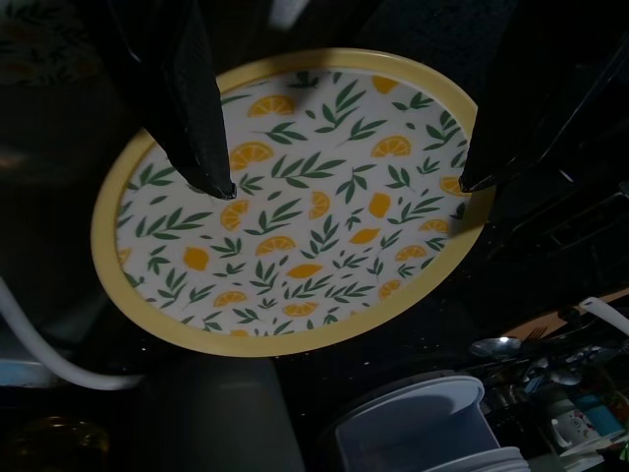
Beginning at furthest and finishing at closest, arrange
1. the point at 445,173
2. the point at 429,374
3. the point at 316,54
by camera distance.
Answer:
the point at 429,374 → the point at 445,173 → the point at 316,54

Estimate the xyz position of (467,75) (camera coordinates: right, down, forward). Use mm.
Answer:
(73, -75, 191)

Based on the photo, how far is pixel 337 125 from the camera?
179 millimetres

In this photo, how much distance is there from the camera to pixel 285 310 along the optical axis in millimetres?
258

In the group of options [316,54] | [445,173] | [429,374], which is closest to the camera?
[316,54]

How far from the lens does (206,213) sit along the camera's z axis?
194mm

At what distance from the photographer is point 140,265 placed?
7.78 inches

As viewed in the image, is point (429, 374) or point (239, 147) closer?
point (239, 147)

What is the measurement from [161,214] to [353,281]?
0.419 feet

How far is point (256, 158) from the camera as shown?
18.0 cm

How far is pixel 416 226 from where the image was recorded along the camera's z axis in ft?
0.79

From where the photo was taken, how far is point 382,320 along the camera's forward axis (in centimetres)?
27.8

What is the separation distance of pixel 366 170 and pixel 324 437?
31.2 cm

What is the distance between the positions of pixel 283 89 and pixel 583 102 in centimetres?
11.3

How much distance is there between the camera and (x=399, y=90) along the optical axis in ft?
0.57

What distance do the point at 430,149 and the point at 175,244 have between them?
0.450 feet

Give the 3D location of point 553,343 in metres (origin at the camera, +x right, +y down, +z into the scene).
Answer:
(0.298, 0.140, 0.496)

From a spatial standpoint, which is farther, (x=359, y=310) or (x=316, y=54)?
(x=359, y=310)

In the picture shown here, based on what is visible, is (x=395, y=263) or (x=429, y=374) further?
(x=429, y=374)

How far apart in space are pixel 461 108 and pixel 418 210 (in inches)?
2.58

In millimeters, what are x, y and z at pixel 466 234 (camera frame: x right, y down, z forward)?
(94, 2, 248)

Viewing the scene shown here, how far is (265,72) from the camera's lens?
0.496ft

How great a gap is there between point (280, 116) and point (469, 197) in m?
0.12
